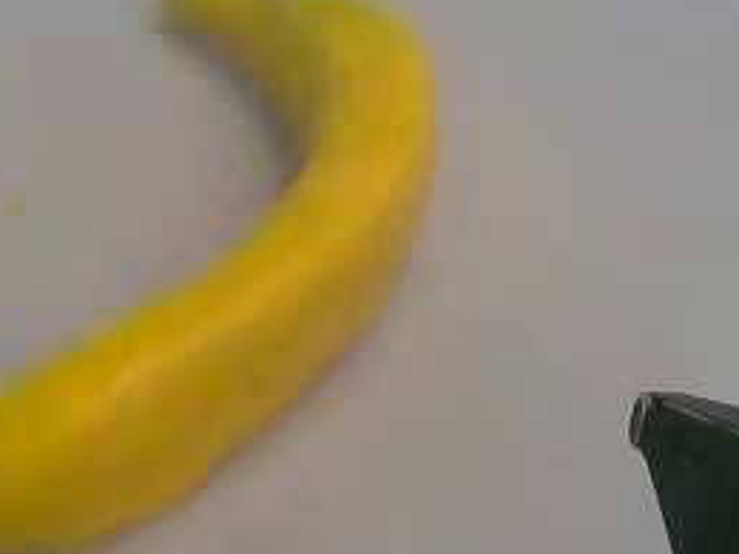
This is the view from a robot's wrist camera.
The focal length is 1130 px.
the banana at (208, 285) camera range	17.1cm
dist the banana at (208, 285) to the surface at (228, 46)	9.6cm
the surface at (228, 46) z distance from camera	25.1cm
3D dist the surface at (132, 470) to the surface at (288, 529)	2.8cm
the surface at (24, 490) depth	14.6cm
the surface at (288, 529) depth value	17.3cm
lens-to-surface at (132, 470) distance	15.9cm
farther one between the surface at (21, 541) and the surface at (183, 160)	The surface at (183, 160)
